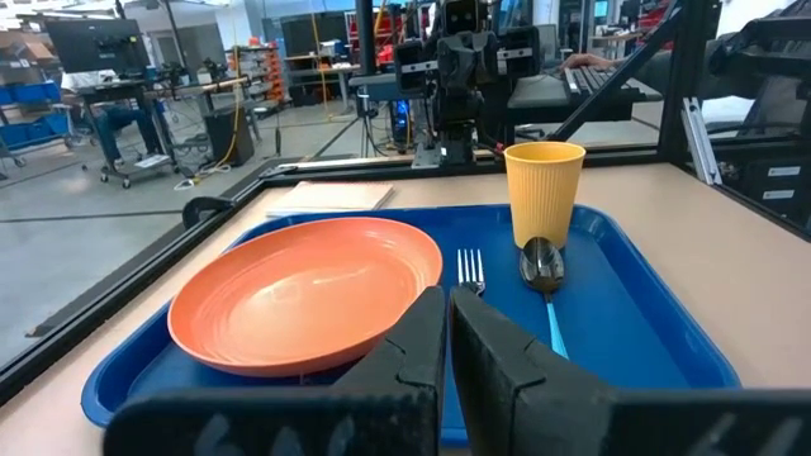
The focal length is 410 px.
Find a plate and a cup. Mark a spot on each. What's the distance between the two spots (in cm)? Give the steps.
Plate: at (292, 304), depth ≈ 39.2 cm
Cup: at (545, 164), depth ≈ 42.5 cm
Offset across the image ≈ 28.9 cm
Depth offset = 42.5 − 39.2 = 3.3 cm
Distance = √(offset across the image² + depth offset²) = √(28.9² + 3.3²) = 29.1 cm
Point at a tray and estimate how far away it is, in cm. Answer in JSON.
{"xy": [635, 337], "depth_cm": 33.4}
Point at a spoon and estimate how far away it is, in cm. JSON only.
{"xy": [541, 260], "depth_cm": 40.5}
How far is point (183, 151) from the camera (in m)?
4.547
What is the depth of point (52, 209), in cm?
343.1
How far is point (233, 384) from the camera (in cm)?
32.1
